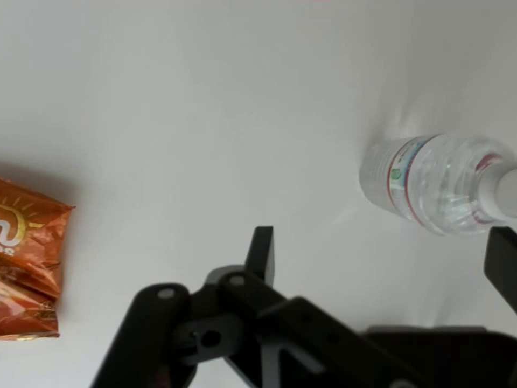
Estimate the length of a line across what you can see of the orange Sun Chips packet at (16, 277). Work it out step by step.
Physical size: about 13.1 cm
Opposite edges: (16, 185), (16, 339)
Size in the image = 339 - 185 = 154 px
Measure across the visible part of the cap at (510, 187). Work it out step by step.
Physical size: about 2.6 cm
Opposite edges: (510, 162), (510, 220)
Size in the image = 220 - 162 = 58 px
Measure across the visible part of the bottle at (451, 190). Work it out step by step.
Physical size: about 5.7 cm
Opposite edges: (451, 134), (451, 234)
Size in the image = 234 - 134 = 100 px
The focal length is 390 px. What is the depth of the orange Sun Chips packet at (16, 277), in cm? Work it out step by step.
Depth = focal length * physical size / size in the image = 390 * 13.1 / 154 = 33.2 cm
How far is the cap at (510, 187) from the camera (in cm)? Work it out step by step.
Depth = focal length * physical size / size in the image = 390 * 2.6 / 58 = 17.5 cm
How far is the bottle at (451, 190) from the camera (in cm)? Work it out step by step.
Depth = focal length * physical size / size in the image = 390 * 5.7 / 100 = 22.2 cm
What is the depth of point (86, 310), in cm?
36.3
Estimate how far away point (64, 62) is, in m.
0.337
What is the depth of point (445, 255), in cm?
39.1
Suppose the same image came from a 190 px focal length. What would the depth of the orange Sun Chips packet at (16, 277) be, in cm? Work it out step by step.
Depth = focal length * physical size / size in the image = 190 * 13.1 / 154 = 16.2 cm
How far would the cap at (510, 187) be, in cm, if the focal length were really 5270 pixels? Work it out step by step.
Depth = focal length * physical size / size in the image = 5270 * 2.6 / 58 = 236.2 cm
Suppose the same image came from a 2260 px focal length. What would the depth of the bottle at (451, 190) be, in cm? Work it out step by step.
Depth = focal length * physical size / size in the image = 2260 * 5.7 / 100 = 128.8 cm
